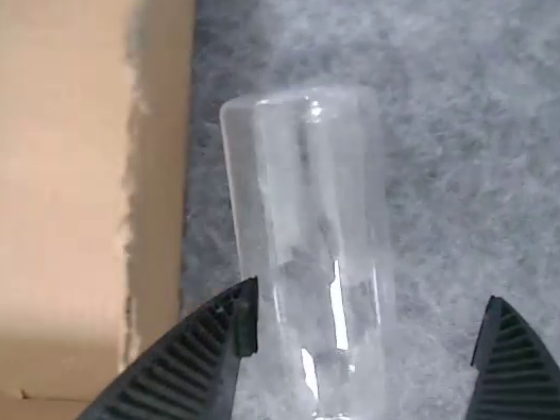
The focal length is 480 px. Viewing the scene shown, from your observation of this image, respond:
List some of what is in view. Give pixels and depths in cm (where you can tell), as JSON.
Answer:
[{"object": "topless clear bottle", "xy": [310, 221]}, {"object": "box wall", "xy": [55, 177], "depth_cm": 16.8}]

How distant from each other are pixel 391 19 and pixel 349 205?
0.064 metres

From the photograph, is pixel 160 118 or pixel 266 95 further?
pixel 266 95

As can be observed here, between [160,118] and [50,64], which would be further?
[50,64]

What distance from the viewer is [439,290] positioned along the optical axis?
0.158m

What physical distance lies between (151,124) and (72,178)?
0.062m

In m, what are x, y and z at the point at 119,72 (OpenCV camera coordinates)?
(-0.053, -0.045, 0.165)

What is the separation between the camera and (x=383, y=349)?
6.26 inches

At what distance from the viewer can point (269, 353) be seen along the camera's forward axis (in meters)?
0.163

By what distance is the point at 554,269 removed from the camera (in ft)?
0.514

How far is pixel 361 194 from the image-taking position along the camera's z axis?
15.7 cm

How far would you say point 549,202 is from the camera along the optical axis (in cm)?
15.6

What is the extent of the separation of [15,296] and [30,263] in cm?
1.3

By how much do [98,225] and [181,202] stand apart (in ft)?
0.109

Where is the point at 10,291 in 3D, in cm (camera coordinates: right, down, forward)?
(-9.2, 2.8, 17.1)

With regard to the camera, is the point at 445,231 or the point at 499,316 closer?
the point at 499,316

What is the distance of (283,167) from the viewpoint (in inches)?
6.14

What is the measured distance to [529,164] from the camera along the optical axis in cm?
15.7
